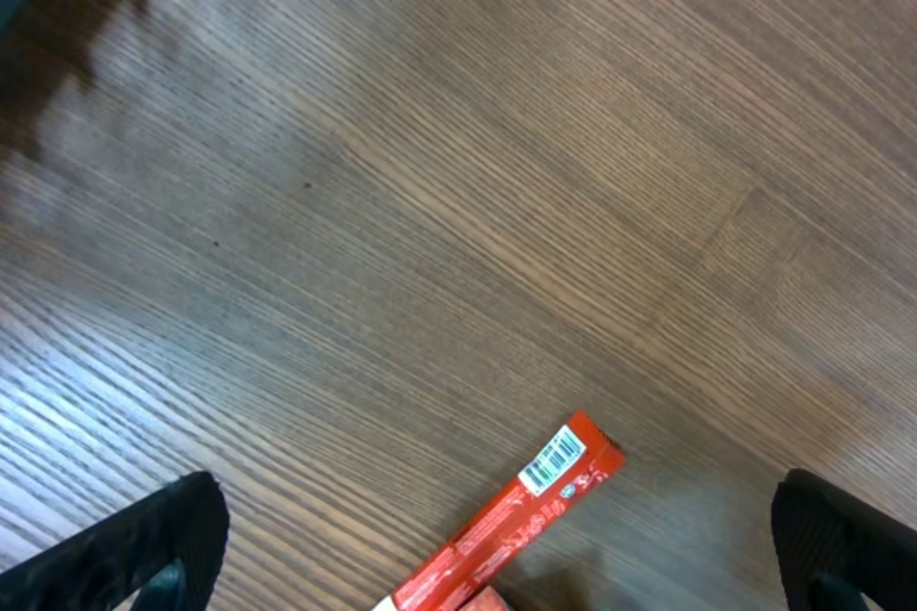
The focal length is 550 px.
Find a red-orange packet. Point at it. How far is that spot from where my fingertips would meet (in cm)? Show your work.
Where the fingertips would meet: pixel (499, 502), depth ≈ 9.5 cm
Red-orange packet: pixel (581, 457), depth ≈ 25.8 cm
Forward = object depth - fingertip depth = 25.8 - 9.5 = 16.3 cm
Right of the fingertips ≈ 3.7 cm
Down from the fingertips ≈ 3.6 cm
Distance = √(forward² + right² + down²) = √(16.3² + 3.7² + 3.6²) = 17.1 cm
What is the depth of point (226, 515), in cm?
9.8
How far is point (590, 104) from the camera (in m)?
0.242
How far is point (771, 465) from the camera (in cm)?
27.6
